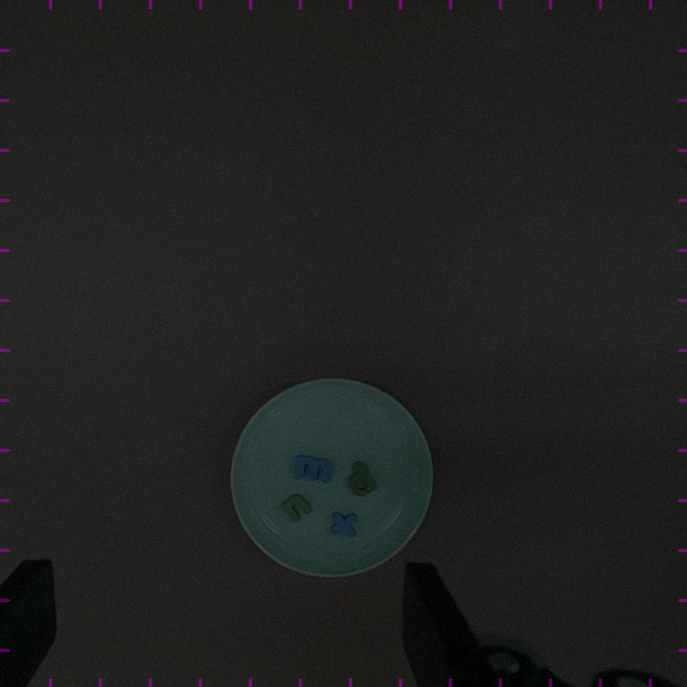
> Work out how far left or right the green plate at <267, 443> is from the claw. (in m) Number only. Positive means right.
+0.011
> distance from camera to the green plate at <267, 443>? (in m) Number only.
0.603
